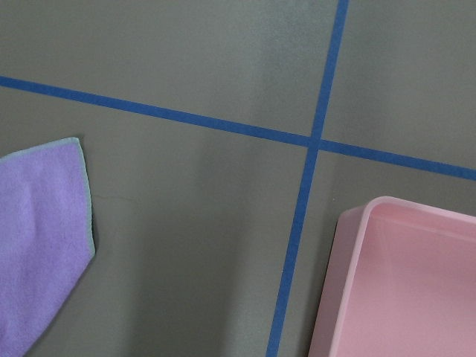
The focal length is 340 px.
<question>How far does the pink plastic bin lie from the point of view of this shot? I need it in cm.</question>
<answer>30.7</answer>
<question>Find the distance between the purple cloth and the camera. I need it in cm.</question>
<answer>33.1</answer>
